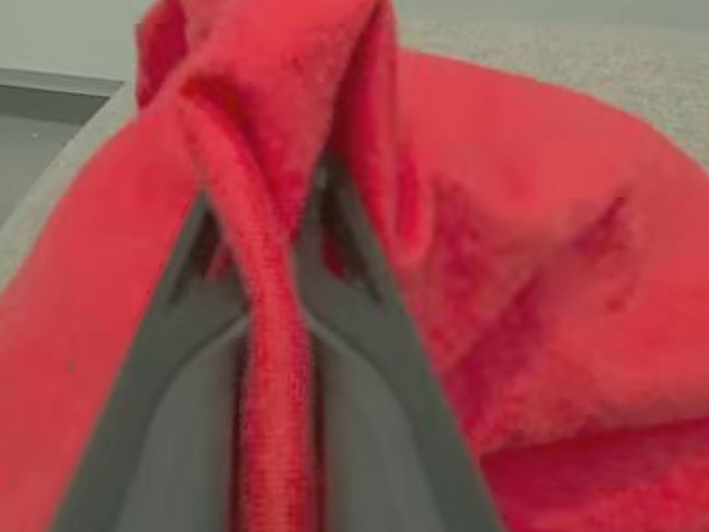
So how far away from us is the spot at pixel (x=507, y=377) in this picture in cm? 13.3 cm
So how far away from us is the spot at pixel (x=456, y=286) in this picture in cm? 12.4 cm
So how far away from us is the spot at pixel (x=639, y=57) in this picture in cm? 31.1 cm
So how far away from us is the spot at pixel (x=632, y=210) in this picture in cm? 13.9 cm
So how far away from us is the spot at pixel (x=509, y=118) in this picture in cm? 14.6 cm
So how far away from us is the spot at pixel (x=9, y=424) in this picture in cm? 10.4 cm
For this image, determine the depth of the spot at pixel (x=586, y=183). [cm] 13.5 cm
